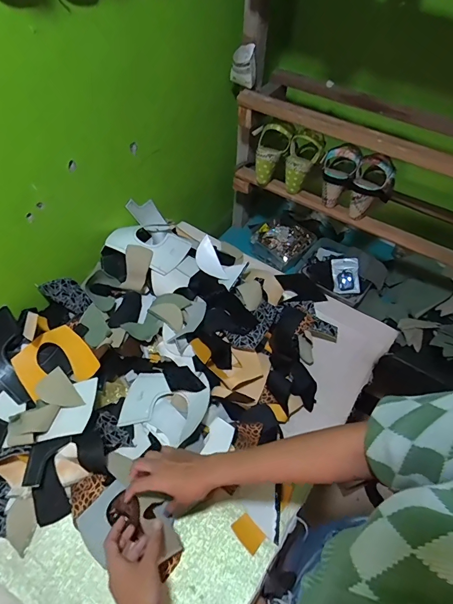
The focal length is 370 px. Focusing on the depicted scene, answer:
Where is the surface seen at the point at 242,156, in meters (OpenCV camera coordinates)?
(0.044, -0.408, 1.040)

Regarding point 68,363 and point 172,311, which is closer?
point 68,363

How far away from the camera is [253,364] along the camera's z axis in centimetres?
73.5

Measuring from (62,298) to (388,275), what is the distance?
849mm

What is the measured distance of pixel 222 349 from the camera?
29.39 inches

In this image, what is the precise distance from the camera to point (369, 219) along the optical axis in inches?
34.00

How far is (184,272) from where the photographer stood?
802 mm

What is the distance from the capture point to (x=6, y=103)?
509 millimetres

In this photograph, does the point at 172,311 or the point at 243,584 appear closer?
the point at 243,584

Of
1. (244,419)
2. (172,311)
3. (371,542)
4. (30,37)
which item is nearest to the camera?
(371,542)

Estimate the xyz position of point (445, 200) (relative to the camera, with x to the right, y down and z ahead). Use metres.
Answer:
(0.606, -0.281, 1.032)

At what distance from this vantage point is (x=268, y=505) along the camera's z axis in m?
0.609

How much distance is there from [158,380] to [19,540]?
316 mm

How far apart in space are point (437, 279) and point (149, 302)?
0.784 m

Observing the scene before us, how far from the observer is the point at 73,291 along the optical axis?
2.533 feet

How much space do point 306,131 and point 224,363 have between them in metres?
0.545

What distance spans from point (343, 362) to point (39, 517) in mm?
615

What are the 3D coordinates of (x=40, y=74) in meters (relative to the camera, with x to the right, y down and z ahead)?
(-0.270, -0.331, 0.541)

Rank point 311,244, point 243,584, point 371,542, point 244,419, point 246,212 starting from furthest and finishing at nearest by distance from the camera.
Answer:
point 246,212 → point 311,244 → point 244,419 → point 243,584 → point 371,542

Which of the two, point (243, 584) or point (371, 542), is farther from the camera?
point (243, 584)

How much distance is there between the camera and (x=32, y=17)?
0.478m

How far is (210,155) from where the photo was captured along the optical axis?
3.329ft

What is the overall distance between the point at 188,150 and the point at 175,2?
33.8 centimetres
